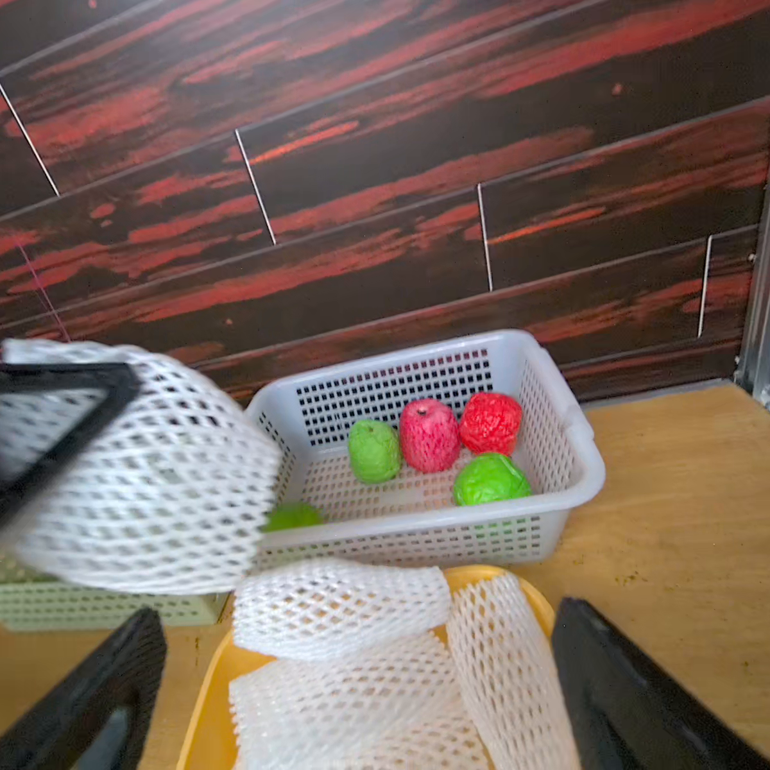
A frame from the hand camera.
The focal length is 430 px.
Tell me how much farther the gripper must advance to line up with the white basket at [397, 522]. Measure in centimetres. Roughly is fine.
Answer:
18cm
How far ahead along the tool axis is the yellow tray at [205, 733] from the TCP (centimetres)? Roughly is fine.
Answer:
9cm
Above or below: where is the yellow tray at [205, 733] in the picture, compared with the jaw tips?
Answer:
below
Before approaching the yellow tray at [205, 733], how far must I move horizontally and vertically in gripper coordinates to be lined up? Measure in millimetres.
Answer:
98mm left / 233mm down
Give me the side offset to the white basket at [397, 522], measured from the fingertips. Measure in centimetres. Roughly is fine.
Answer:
3cm right
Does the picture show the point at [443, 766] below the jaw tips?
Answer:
yes
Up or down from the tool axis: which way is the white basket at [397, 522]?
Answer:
down
